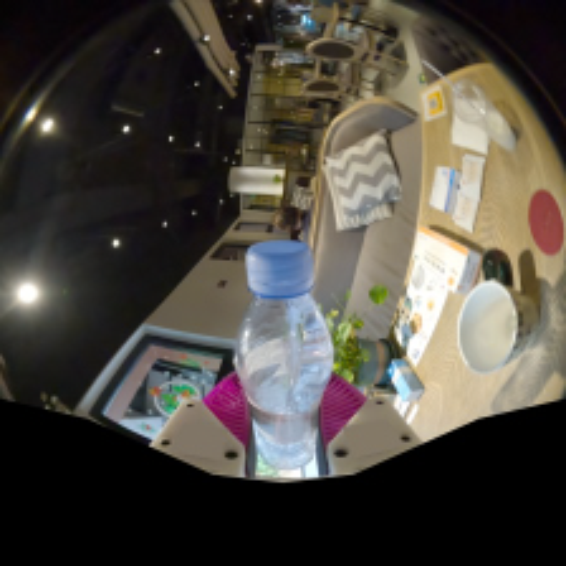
[request] What is the depth value of the point at 382,107?
1. 1.27 metres
2. 0.67 metres
3. 0.36 metres
[reply] 2. 0.67 metres
[request] Between the chevron-patterned cushion at 365,178 and the light tabletop at 448,332, what's closest to the camera?
1. the chevron-patterned cushion
2. the light tabletop
[reply] 2. the light tabletop
[request] What distance separates the point at 130,140 from the camera?
1. 0.83 metres
2. 1.71 metres
3. 0.40 metres
4. 0.20 metres
[reply] 2. 1.71 metres
[request] Which one is farther, camera-wise: the point at 185,301 or the small green plant at 349,352?
1. the small green plant at 349,352
2. the point at 185,301
[reply] 2. the point at 185,301
[request] Quick one: depth of the point at 178,319?
1. 2.07 metres
2. 1.43 metres
[reply] 1. 2.07 metres
[request] depth of the point at 420,165
1. 0.44 metres
2. 1.71 metres
3. 0.69 metres
4. 1.09 metres
[reply] 3. 0.69 metres
